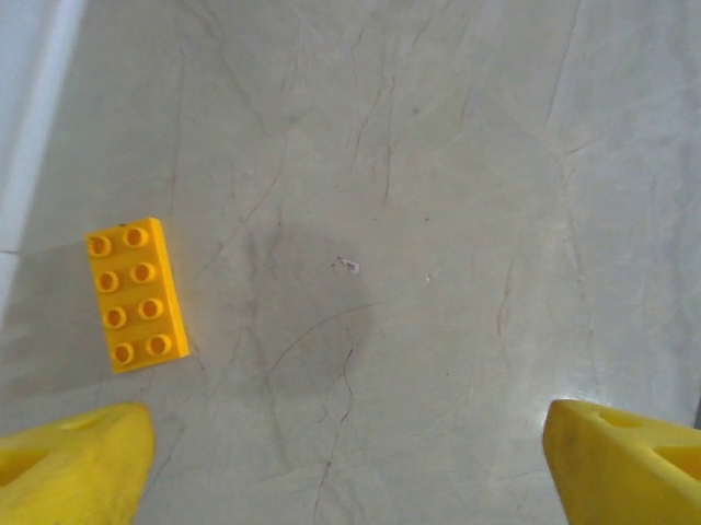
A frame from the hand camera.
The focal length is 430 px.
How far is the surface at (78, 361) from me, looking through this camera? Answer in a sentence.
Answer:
The estimated depth of the surface at (78, 361) from the camera is 196 mm.
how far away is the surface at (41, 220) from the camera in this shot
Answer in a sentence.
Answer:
The distance from the camera to the surface at (41, 220) is 201 mm.
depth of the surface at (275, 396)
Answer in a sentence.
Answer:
The scene depth at the surface at (275, 396) is 193 mm.
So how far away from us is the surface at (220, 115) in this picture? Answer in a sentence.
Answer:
From where the picture was taken, the surface at (220, 115) is about 201 mm away.
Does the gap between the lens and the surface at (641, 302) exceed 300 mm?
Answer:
nope
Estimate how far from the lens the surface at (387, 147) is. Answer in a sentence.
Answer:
The range from the camera to the surface at (387, 147) is 198 mm.
